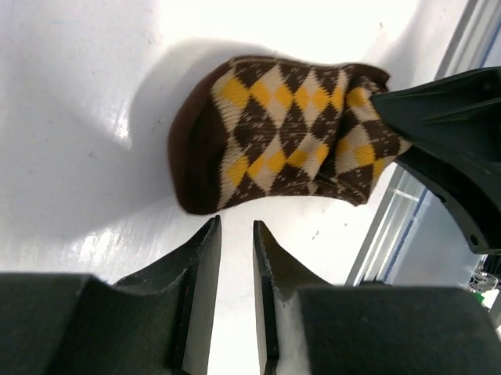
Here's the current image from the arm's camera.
the brown sock range from camera: 16.3 cm
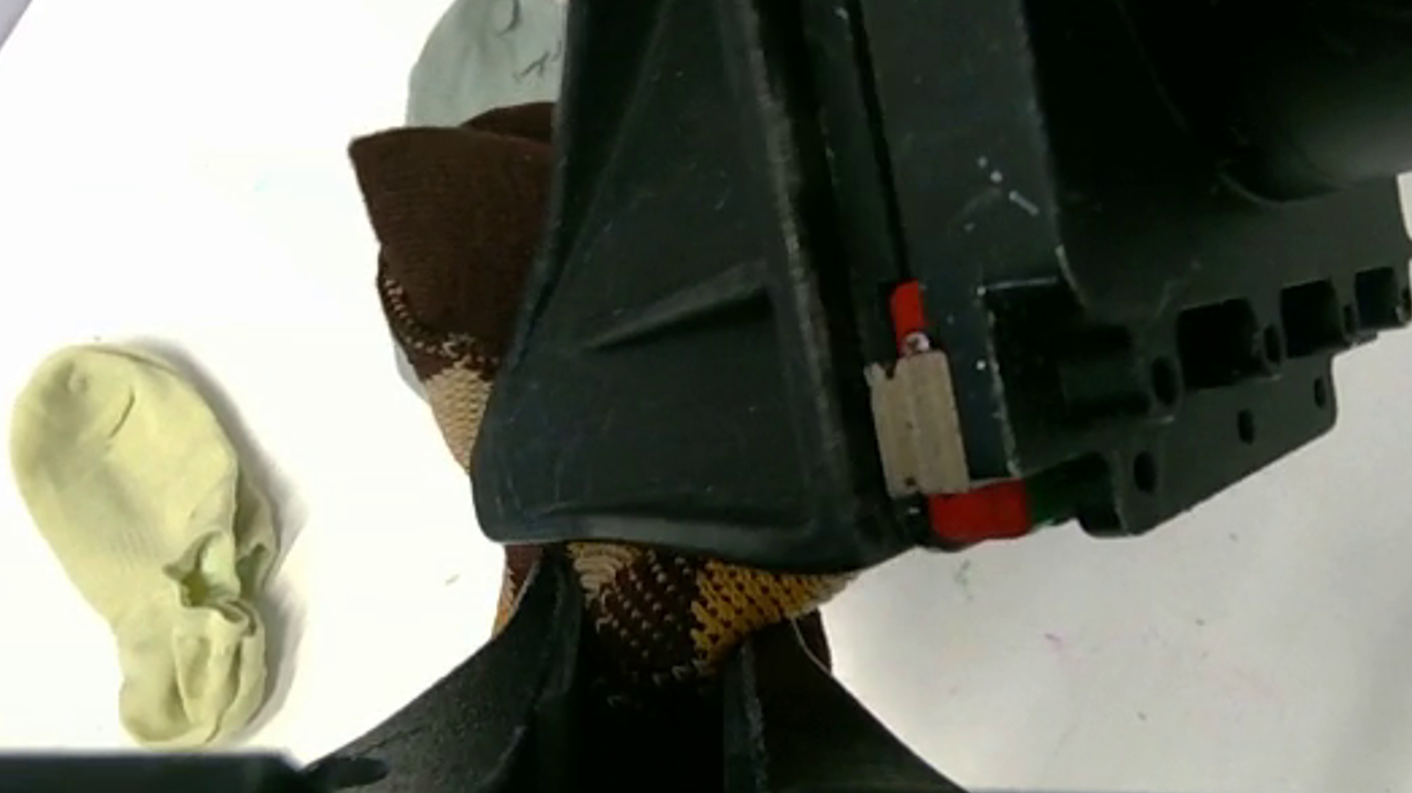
the brown sock at [660, 718] range from camera: 10.9 cm
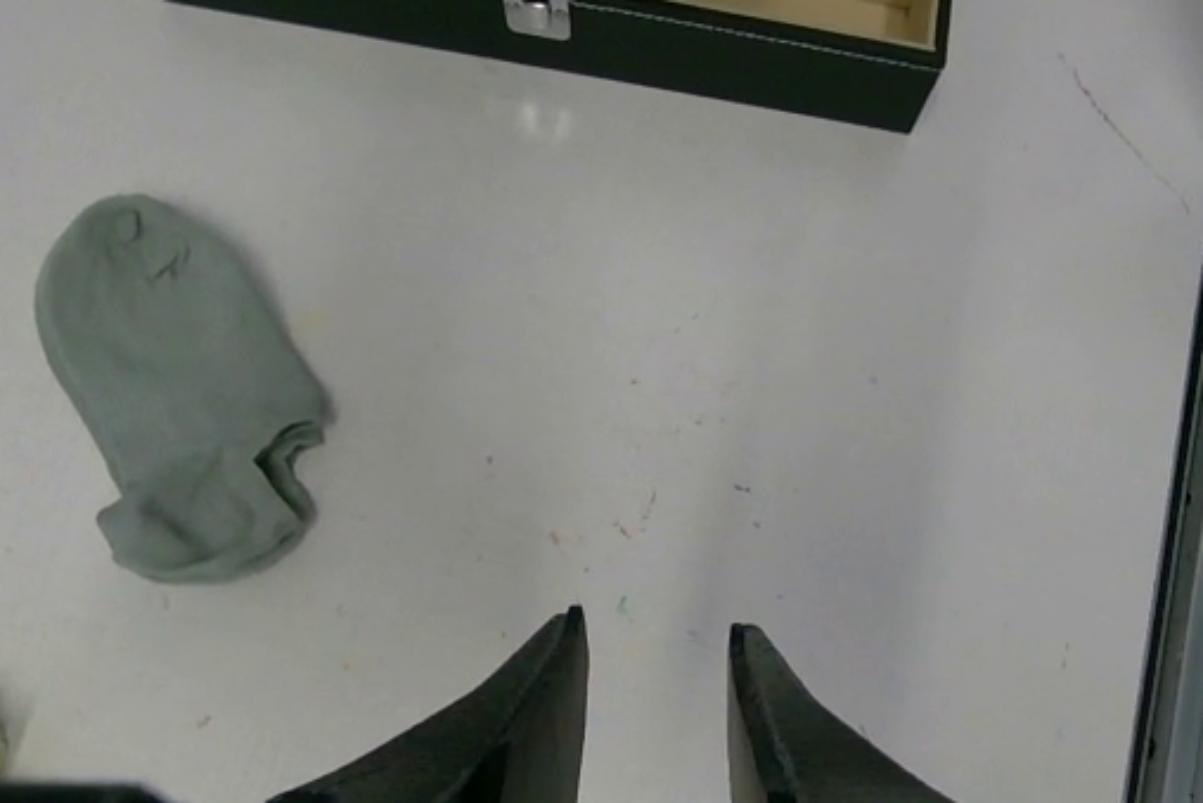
the grey sock range from camera: 36.1 cm
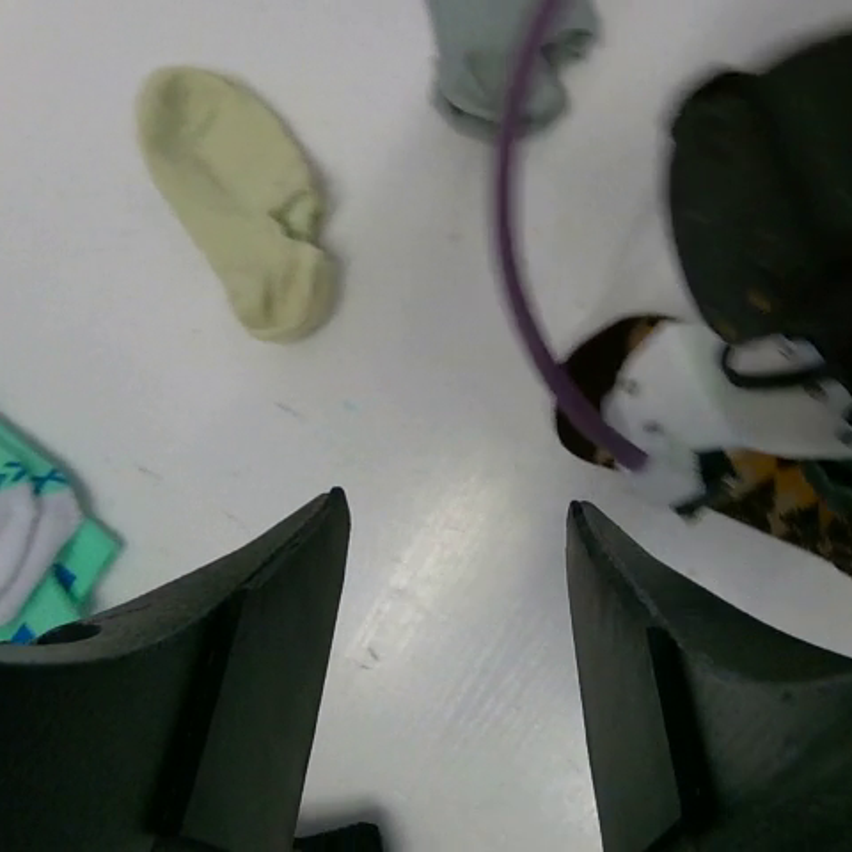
the sock at [228, 167] range from camera: 37.1 cm
